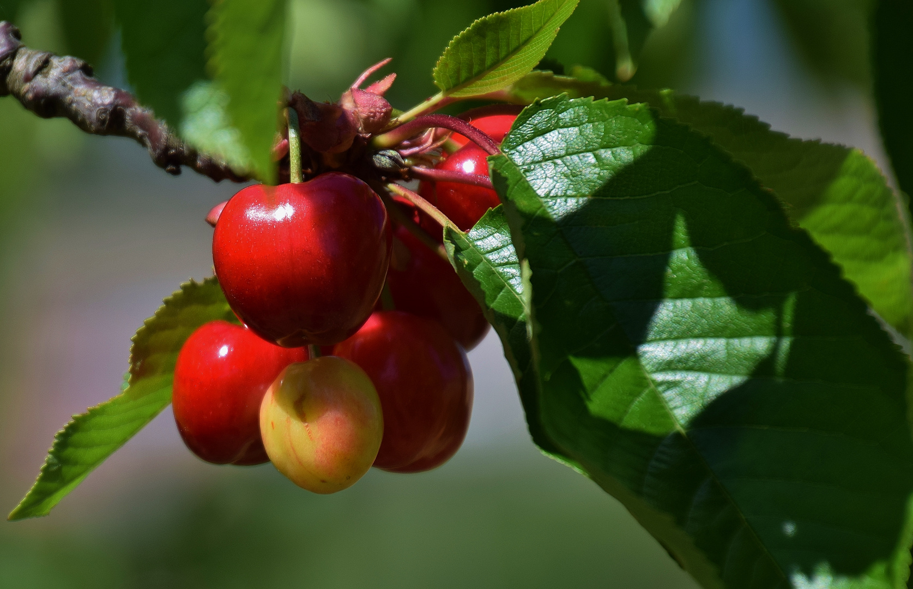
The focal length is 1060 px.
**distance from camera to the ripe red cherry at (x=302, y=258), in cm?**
The depth is 12.5 cm.

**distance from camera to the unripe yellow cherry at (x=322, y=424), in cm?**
The depth is 13.0 cm.

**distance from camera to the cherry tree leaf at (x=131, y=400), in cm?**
The depth is 15.5 cm.

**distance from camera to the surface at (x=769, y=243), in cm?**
The depth is 12.3 cm.

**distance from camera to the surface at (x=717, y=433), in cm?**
The depth is 12.1 cm.

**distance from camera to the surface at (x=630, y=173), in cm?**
The depth is 12.7 cm.

